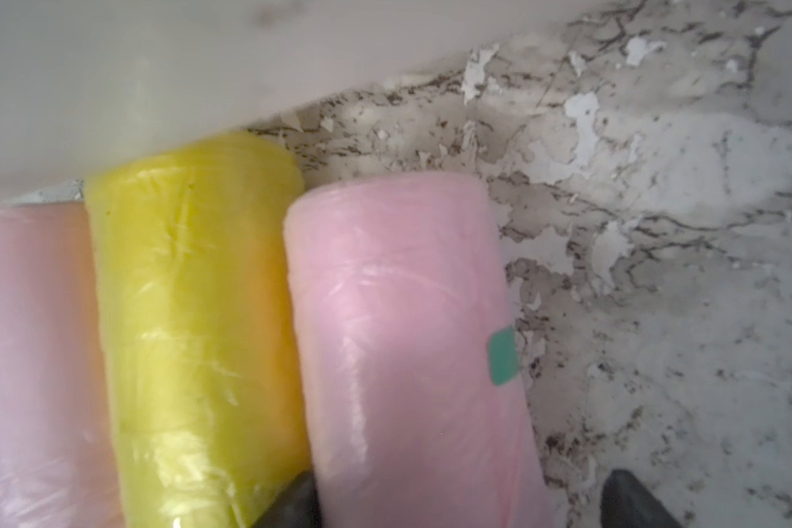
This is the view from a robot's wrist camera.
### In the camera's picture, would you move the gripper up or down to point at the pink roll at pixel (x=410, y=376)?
In the gripper's camera frame, the direction toward the pink roll at pixel (x=410, y=376) is up.

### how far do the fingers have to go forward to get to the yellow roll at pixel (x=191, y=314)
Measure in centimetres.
The fingertips would come level with the yellow roll at pixel (x=191, y=314) after a forward move of 1.4 centimetres.

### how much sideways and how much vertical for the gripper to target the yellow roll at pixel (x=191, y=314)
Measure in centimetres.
For a straight-on approach to the yellow roll at pixel (x=191, y=314), shift the end effector 6.0 centimetres to the left and 3.8 centimetres up.

